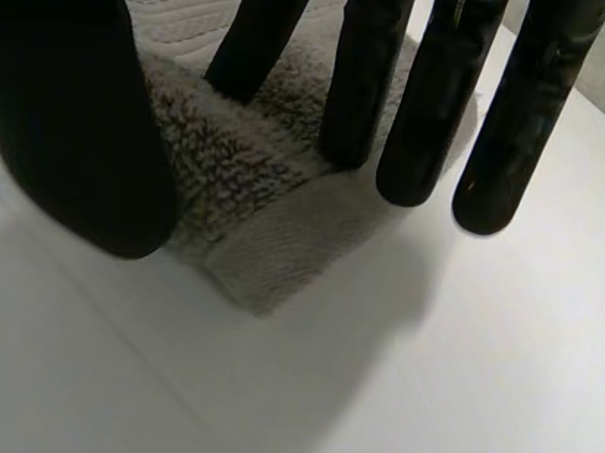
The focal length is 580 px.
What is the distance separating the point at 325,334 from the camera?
0.134 metres

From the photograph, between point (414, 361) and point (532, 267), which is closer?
point (414, 361)

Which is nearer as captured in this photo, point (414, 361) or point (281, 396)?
point (281, 396)

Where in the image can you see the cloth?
(259, 200)

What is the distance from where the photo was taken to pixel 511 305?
0.191 meters

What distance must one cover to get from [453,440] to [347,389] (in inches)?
1.20

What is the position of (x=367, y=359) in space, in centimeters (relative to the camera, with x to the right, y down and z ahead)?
(1.5, 3.2, 13.7)

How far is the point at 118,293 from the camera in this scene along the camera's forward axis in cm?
11.0

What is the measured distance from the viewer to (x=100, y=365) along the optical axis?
0.098 meters

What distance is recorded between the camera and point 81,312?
0.103 metres

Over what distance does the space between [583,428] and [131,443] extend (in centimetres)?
13.6

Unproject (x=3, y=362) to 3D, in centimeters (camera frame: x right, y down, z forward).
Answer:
(-4.7, 2.2, 9.0)

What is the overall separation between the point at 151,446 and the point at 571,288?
18.5 cm

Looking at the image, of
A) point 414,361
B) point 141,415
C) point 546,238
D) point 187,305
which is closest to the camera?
point 141,415

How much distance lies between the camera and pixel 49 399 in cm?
9.0

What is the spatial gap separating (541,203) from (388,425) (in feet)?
0.583

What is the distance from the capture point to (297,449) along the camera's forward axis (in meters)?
0.110

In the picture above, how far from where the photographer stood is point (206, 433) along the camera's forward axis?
0.101 metres
